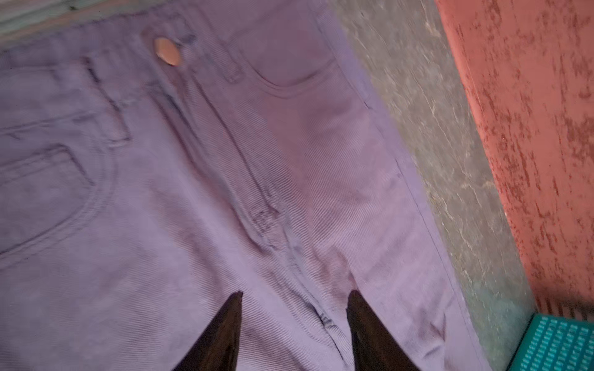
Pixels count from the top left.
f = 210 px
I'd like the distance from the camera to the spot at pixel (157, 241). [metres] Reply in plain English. The spot at pixel (157, 241) sits 0.166 metres from the camera.
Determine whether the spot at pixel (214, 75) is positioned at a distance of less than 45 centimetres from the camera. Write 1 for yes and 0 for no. 1
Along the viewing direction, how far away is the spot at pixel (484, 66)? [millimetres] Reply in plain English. The range from the camera to the spot at pixel (484, 66) is 341 millimetres.
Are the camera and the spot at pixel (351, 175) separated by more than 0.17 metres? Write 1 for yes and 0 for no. 1
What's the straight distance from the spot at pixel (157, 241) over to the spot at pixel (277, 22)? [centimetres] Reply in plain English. The spot at pixel (277, 22) lies at a distance from the spot at pixel (157, 241) of about 21.9 centimetres.
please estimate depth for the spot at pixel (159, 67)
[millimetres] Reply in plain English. From the viewpoint of this photo, the spot at pixel (159, 67) is 166 millimetres away.
